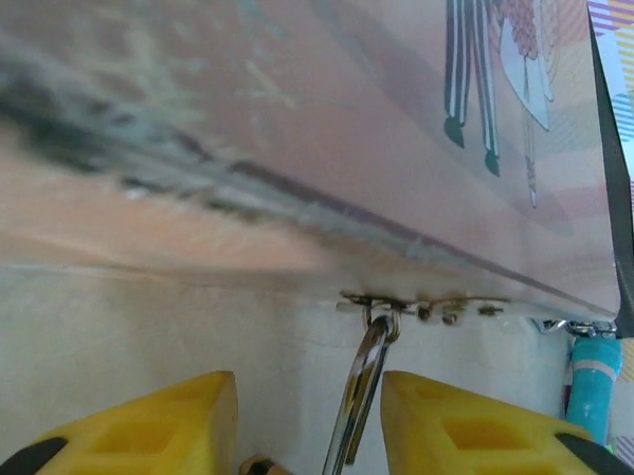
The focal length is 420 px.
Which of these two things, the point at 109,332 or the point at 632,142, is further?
the point at 632,142

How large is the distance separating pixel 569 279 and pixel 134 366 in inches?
4.42

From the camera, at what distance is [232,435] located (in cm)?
8.9

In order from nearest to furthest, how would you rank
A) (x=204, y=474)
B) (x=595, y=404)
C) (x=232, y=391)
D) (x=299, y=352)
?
(x=204, y=474) → (x=232, y=391) → (x=299, y=352) → (x=595, y=404)

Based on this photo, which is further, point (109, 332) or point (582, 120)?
point (582, 120)

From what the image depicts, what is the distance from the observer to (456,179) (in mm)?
63

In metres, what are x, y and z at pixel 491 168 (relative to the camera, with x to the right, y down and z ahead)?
(0.031, -0.012, 0.074)

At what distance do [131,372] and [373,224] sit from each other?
0.280 feet

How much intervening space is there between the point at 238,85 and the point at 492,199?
0.051 meters

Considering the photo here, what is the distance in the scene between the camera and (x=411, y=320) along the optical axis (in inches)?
8.38

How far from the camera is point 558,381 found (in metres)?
0.417

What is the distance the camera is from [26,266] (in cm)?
8.8

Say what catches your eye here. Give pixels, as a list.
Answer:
- silver shackle [356,405]

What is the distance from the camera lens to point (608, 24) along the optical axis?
40.7cm

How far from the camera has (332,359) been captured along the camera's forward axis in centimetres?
16.3

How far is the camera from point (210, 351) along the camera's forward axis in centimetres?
12.2

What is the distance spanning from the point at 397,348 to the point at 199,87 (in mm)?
183

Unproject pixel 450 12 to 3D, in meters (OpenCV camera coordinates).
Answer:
(0.022, -0.037, 0.068)
